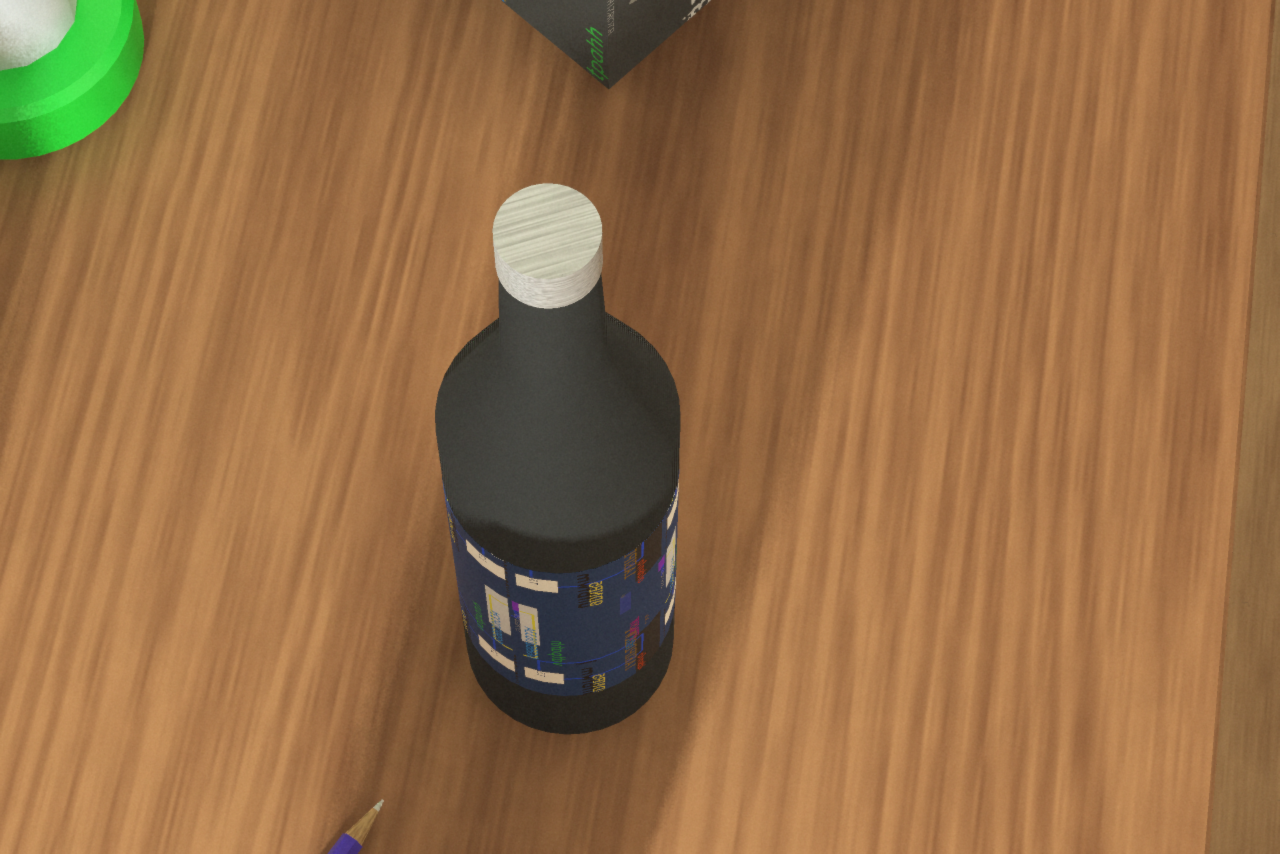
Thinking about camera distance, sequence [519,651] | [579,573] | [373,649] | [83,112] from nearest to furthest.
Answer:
[579,573], [519,651], [373,649], [83,112]

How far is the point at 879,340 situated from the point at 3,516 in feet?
1.110

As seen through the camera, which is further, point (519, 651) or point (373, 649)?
point (373, 649)

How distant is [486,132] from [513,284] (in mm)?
371

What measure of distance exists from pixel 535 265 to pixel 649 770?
30.5 cm

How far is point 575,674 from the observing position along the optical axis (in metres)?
0.996

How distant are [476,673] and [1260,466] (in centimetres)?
101.5

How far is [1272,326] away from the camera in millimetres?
1992

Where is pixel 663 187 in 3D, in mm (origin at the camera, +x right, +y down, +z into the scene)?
(9, -95, 1149)

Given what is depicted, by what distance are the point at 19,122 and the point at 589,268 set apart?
0.409 meters

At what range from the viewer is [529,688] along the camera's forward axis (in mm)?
1014

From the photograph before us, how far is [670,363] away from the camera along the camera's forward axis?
1.115 meters

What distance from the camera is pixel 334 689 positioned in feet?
3.470

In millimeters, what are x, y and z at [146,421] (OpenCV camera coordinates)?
(-187, -2, 1105)

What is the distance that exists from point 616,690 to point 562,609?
0.088 metres

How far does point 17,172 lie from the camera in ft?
3.779

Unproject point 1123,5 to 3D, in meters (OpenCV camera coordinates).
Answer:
(0.197, -0.172, 1.186)

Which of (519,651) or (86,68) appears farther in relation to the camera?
(86,68)

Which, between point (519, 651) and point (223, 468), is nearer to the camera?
point (519, 651)

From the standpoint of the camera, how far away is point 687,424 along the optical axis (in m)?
1.104

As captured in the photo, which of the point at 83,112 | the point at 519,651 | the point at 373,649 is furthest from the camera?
the point at 83,112

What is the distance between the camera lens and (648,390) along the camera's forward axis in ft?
2.879

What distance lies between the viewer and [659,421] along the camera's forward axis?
88.4cm
